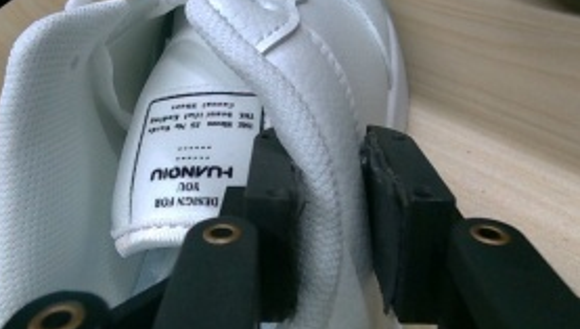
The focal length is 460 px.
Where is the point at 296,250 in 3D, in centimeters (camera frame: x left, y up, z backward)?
(-0.1, -1.5, -8.2)

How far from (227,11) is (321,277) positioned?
0.203 ft

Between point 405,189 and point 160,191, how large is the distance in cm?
5.1

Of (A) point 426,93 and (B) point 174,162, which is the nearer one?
(B) point 174,162

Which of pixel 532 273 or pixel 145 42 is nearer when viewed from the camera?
pixel 532 273

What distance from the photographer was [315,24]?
5.05 inches

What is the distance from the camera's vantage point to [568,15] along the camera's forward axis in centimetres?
19.6

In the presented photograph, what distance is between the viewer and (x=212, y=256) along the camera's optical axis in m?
0.065

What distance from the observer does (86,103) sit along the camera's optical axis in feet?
0.353

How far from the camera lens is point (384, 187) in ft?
0.272

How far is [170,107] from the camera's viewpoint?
0.114m

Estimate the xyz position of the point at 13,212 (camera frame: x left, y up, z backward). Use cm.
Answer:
(5.5, -0.9, -9.0)

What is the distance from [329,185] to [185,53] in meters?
0.066

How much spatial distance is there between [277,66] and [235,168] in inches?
0.94

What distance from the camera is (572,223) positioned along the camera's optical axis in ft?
0.486

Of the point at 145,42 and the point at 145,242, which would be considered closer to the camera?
the point at 145,242

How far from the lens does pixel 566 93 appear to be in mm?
175

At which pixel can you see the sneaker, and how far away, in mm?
(193,91), 115 mm
